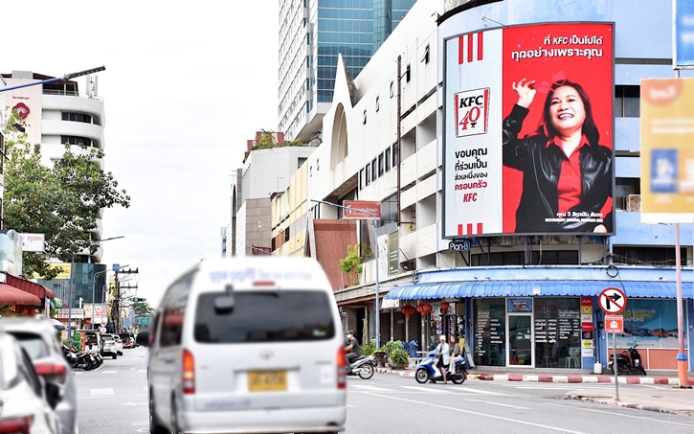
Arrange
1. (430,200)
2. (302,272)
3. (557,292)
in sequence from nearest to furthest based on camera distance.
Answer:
(302,272) < (557,292) < (430,200)

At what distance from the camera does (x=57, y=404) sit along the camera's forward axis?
10.2 m

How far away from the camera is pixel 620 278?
4503 centimetres

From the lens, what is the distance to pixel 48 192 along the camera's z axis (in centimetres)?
5372

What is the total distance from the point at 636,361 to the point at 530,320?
16.6 feet

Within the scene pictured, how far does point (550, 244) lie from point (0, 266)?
999 inches

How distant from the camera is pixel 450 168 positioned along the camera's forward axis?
48.7 metres

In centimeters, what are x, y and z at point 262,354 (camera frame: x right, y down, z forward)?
(-93, 151, 1186)

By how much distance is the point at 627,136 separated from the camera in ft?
152

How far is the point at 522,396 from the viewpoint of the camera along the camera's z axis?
29.6 m

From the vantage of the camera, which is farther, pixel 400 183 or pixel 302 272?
pixel 400 183

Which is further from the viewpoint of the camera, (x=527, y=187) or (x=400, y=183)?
(x=400, y=183)

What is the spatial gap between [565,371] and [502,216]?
23.4 ft

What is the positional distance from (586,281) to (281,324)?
34.5m

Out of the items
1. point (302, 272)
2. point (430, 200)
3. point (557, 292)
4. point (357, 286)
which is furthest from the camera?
point (357, 286)

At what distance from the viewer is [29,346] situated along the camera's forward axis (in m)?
10.2

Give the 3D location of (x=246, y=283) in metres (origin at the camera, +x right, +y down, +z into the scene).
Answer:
(-1.13, 0.74, 12.08)

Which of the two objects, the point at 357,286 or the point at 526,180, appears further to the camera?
the point at 357,286

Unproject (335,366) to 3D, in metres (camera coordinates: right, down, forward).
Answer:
(-0.13, 1.68, 12.10)

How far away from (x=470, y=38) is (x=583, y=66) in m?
5.27

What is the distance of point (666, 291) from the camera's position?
1703 inches

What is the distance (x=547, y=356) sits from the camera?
148 ft

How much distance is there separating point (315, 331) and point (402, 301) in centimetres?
4157
